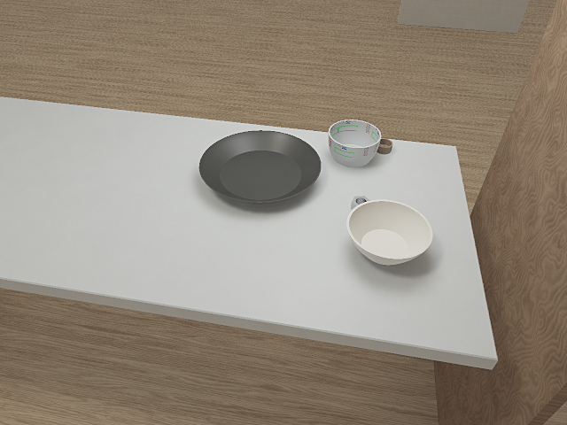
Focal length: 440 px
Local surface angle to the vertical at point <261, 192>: 90 deg
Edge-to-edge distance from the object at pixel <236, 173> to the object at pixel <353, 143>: 3.4 cm
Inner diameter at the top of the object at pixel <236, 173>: 24.3 cm
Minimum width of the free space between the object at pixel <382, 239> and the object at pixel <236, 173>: 10.9 cm
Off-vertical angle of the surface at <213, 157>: 53 deg
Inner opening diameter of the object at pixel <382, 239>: 13.4 cm
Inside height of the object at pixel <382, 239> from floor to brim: 4.5 cm
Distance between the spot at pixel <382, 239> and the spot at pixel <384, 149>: 27.6 cm
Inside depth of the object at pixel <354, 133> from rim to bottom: 5.5 cm
